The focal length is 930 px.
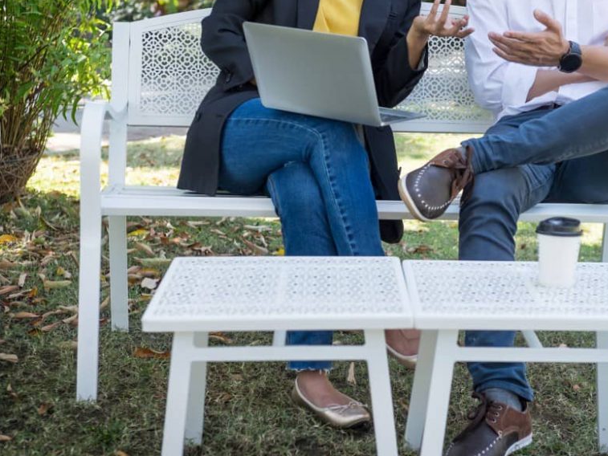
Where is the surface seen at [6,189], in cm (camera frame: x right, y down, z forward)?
(-132, -17, 419)

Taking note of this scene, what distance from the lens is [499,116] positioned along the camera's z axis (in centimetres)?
288

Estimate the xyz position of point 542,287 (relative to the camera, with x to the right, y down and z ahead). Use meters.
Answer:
(0.47, 0.12, 1.84)

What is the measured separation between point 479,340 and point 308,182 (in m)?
0.63

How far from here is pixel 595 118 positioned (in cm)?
228

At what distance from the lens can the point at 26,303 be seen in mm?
3132

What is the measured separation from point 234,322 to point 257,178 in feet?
3.16

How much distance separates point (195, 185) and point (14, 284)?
40.6 inches

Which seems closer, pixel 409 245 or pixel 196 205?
pixel 196 205

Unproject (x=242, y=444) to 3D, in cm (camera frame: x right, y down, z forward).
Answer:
(-15, 51, 222)

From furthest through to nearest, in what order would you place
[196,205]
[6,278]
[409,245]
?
[409,245] > [6,278] > [196,205]

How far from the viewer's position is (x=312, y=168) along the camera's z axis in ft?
7.99

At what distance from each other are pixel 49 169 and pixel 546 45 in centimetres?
330

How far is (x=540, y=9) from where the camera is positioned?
2.72m

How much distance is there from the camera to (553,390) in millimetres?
2561

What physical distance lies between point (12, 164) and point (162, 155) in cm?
156

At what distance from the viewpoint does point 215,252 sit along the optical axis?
3815mm

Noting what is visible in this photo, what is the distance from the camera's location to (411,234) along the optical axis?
419cm

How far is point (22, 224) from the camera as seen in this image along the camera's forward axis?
13.1 ft

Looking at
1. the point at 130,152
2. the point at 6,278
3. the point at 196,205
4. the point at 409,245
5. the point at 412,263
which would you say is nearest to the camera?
the point at 412,263

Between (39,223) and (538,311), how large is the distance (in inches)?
109

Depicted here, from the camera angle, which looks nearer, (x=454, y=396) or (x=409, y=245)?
(x=454, y=396)

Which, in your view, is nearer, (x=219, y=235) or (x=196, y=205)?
(x=196, y=205)
